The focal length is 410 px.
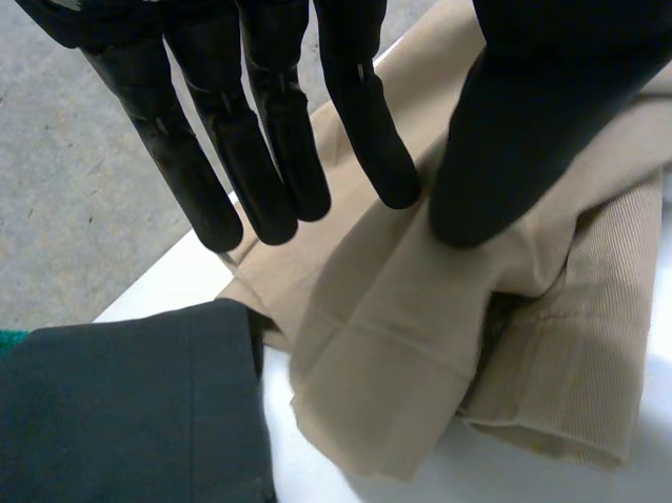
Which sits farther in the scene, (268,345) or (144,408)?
(268,345)

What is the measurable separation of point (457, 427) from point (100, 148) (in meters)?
0.569

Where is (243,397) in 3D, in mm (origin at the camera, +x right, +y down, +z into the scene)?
(-43, 68, 191)

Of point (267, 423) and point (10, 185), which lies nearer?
point (267, 423)

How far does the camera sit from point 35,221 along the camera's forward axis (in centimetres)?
52.4

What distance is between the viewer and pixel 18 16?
481 mm

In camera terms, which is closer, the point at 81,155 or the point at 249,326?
the point at 249,326

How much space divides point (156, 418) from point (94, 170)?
0.468m

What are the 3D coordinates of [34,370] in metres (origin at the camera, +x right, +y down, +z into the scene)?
(-0.147, 0.058, 0.200)

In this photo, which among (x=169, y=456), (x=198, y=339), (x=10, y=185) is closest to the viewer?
(x=169, y=456)

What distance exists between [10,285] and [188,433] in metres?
0.496

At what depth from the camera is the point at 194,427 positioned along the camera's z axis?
179 millimetres

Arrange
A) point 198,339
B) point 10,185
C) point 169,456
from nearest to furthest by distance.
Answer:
point 169,456, point 198,339, point 10,185

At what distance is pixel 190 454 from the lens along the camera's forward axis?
17.0cm

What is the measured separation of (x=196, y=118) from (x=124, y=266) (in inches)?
9.21

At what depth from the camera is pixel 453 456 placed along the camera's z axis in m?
0.134

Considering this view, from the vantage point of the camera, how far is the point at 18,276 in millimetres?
527

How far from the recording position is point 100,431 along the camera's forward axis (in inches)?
7.11

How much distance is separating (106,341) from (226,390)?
0.245 ft

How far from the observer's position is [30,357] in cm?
20.5

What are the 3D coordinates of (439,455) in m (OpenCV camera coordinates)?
(0.035, 0.069, 0.137)

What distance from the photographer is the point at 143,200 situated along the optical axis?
578 mm

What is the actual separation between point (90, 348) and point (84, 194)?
0.410 meters
